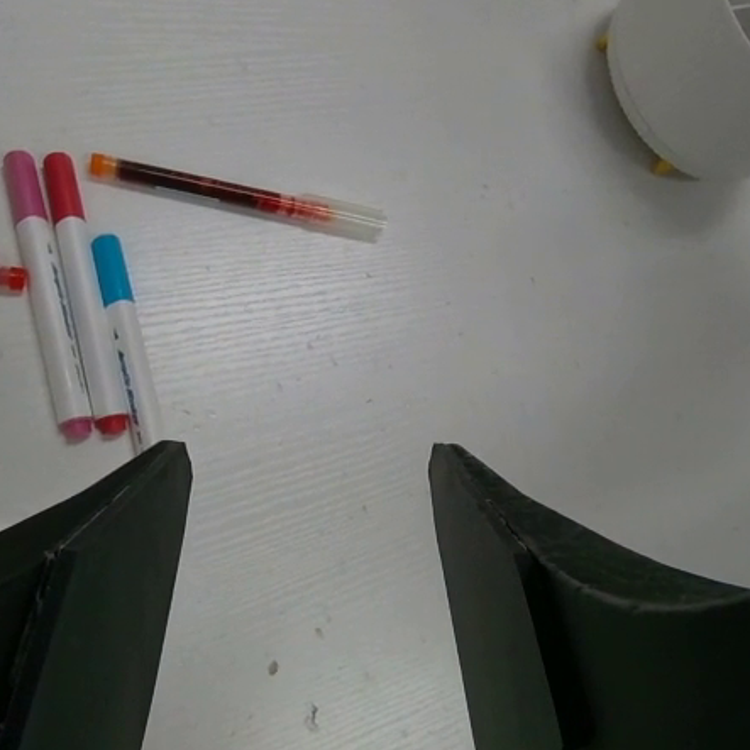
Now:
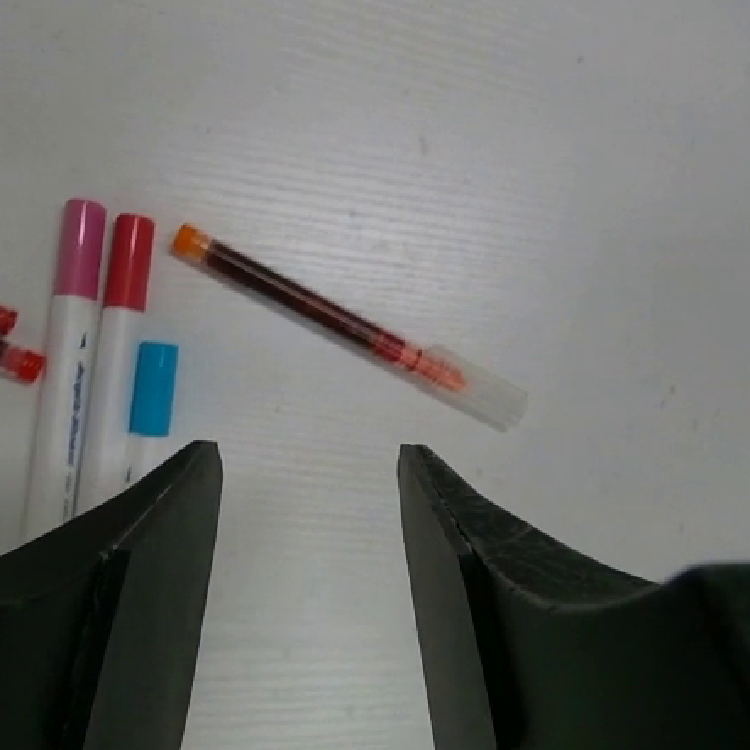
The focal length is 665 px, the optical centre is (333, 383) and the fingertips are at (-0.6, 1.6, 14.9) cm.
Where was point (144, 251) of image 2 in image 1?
[71, 176]
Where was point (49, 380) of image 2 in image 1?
[34, 283]
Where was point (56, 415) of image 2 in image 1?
[49, 305]
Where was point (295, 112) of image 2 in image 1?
[144, 64]
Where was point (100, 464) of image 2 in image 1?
[92, 331]
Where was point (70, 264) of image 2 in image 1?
[20, 198]
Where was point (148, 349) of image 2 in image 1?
[98, 243]
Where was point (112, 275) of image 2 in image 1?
[53, 199]
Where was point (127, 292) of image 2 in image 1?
[69, 206]
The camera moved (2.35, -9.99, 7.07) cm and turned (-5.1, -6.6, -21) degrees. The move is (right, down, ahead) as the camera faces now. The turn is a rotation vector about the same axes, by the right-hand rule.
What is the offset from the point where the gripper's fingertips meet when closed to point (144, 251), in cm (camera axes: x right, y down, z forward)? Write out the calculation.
Same point in image 1: (71, 176)
Lens distortion: small
Without the rotation = (71, 176) rotated by (5.1, 6.6, 21) degrees = (248, 50)
Disparity in y = 50 − 251 = -201 px
Pixels from centre = 50 − 383 = -333 px
Depth = (focal length × move down − pixels from centre × move ahead) ÷ disparity = (665 × (-9.99) − (-333) × 7.07) ÷ (-201) = (-6643.35 − (-2354.31)) ÷ (-201) = -4289.04 ÷ (-201) = 21.3 cm
Right of the camera = (x − centre x) × depth ÷ focal length = (144 − 333) × 21.3 ÷ 665 = -6.1 cm
Down from the camera = (y − centre y) × depth ÷ focal length = (251 − 383) × 21.3 ÷ 665 = -4.2 cm
From the fingertips = (right, down, depth) − fingertips = (-6.1, -4.2, 21.3) − (-0.6, 1.6, 14.9) = (-5.5, -5.8, 6.4) cm
Between the fingers? no
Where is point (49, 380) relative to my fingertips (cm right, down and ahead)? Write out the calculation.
Same point in image 1: (34, 283)
Lens distortion: small
Without the rotation = (34, 283) rotated by (5.1, 6.6, 21) degrees = (179, 142)
Disparity in y = 142 − 380 = -238 px
Pixels from centre = 142 − 383 = -241 px
Depth = (focal length × move down − pixels from centre × move ahead) ÷ disparity = (665 × (-9.99) − (-241) × 7.07) ÷ (-238) = (-6643.35 − (-1703.87)) ÷ (-238) = -4939.48 ÷ (-238) = 20.8 cm
Right of the camera = (x − centre x) × depth ÷ focal length = (49 − 333) × 20.8 ÷ 665 = -8.9 cm
Down from the camera = (y − centre y) × depth ÷ focal length = (380 − 383) × 20.8 ÷ 665 = -0.1 cm
From the fingertips = (right, down, depth) − fingertips = (-8.9, -0.1, 20.8) − (-0.6, 1.6, 14.9) = (-8.3, -1.7, 5.9) cm
Between the fingers? no
